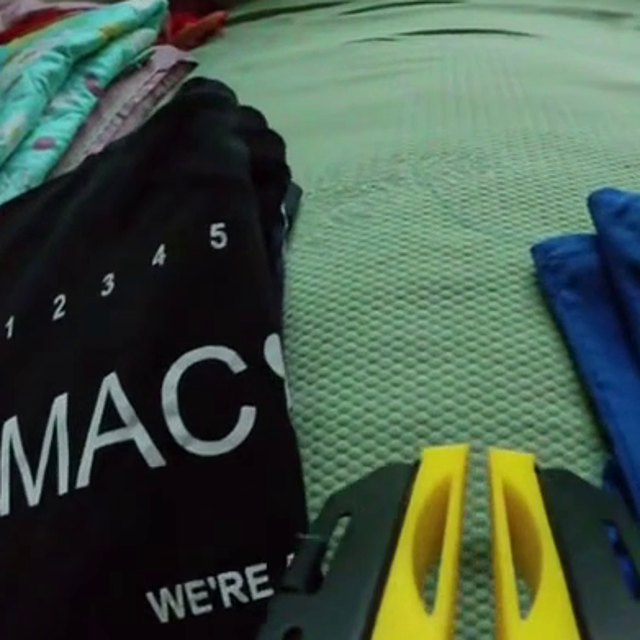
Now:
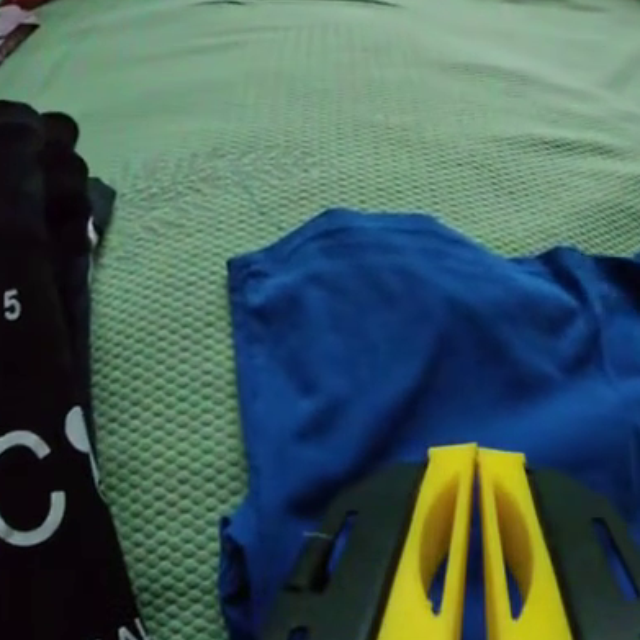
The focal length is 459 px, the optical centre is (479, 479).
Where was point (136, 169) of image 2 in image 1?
[319, 173]
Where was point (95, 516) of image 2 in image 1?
[282, 439]
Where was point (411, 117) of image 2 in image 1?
[575, 127]
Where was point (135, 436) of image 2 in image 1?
[322, 393]
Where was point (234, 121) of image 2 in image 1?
[409, 133]
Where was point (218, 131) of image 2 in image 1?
[395, 141]
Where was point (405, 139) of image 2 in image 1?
[573, 146]
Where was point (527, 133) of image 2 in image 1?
out of view
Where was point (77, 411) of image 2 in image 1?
[276, 339]
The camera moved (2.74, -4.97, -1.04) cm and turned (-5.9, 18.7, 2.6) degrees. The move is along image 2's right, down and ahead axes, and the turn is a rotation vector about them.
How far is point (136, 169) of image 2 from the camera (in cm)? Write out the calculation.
Match in image 1: (319, 173)
Lens distortion: too large to triangulate
Depth by eye: about 29.0 cm
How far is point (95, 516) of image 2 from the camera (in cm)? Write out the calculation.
Match in image 1: (282, 439)
Lens distortion: too large to triangulate
Depth by eye: about 17.1 cm
